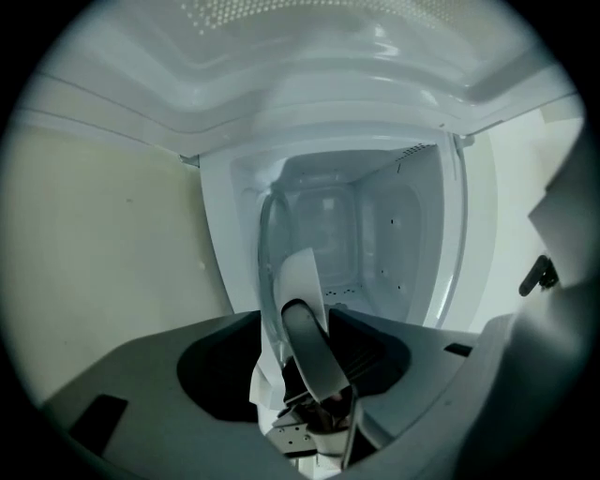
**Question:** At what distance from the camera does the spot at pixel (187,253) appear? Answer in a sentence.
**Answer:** From the viewpoint of this photo, the spot at pixel (187,253) is 9.9 centimetres away.

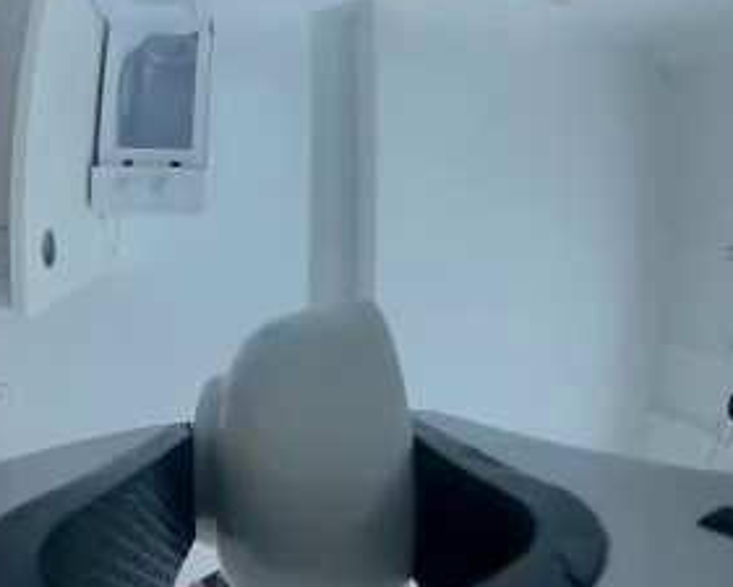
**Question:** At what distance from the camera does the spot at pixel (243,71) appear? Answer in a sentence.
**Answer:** From the viewpoint of this photo, the spot at pixel (243,71) is 96.1 centimetres away.

